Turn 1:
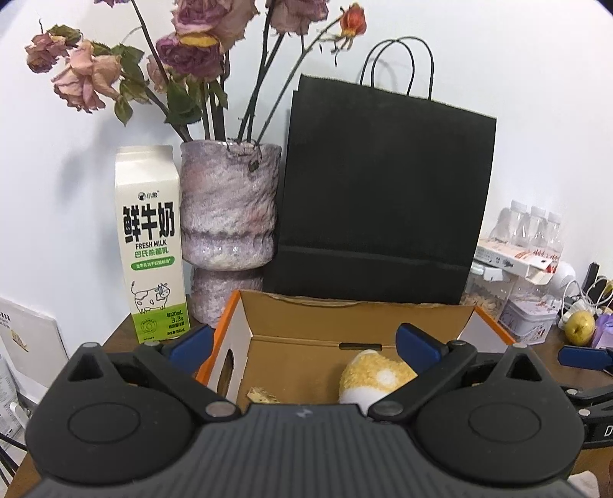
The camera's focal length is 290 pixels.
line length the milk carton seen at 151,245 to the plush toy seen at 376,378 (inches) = 10.3
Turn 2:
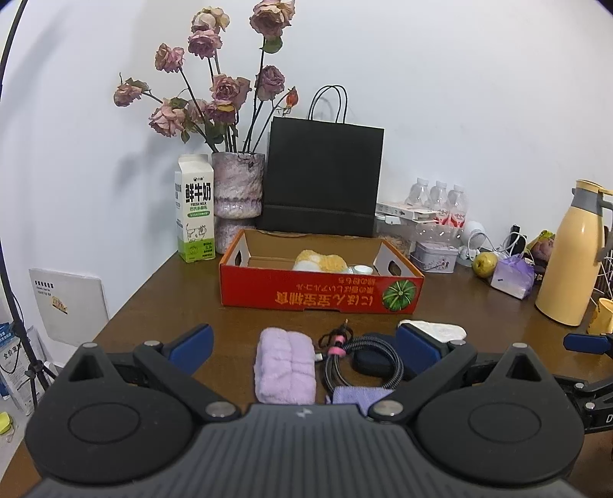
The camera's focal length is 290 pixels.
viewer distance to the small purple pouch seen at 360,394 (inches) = 10.2
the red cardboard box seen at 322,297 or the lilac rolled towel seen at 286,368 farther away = red cardboard box
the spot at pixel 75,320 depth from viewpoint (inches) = 31.9
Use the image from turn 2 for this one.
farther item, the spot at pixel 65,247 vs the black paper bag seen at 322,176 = spot at pixel 65,247
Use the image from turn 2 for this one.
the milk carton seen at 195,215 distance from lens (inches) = 22.6
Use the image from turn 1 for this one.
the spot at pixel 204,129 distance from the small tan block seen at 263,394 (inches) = 11.9
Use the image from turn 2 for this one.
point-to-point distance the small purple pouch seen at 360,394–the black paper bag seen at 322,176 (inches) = 18.7
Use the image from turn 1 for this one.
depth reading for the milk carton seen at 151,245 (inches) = 11.0
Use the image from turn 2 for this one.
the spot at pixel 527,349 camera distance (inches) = 2.9
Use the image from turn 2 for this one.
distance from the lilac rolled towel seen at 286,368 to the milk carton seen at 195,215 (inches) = 16.9
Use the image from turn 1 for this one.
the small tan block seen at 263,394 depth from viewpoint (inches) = 10.2
